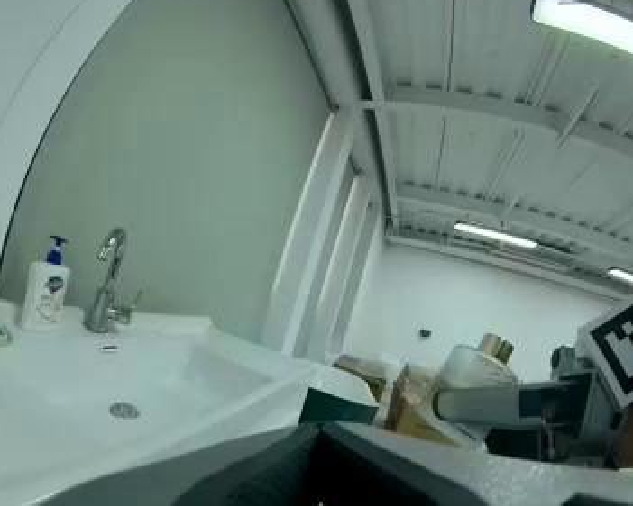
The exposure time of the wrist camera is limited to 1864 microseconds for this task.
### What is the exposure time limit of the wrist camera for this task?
1864 microseconds

### Point 549,225 or the basin @ 123,391: which one is nearer the camera?
The basin @ 123,391

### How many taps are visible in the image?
One

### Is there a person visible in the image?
No

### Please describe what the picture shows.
The picture shows a white sink with a metal tap and a pump bottle beside it, with various items to the right, beneath a white metal ceiling with bright lights.

